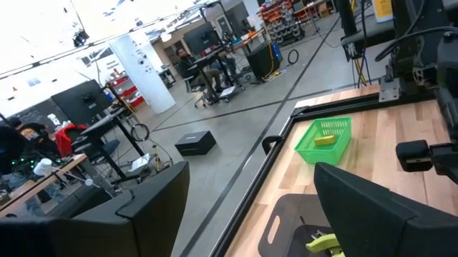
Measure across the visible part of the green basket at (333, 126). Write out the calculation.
Actual size ≈ 12.4 cm
Edge pixels: (300, 140), (349, 140)
Size in the image = 349 - 300 = 49 px
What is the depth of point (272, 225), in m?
0.499
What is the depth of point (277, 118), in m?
2.785
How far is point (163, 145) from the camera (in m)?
3.828
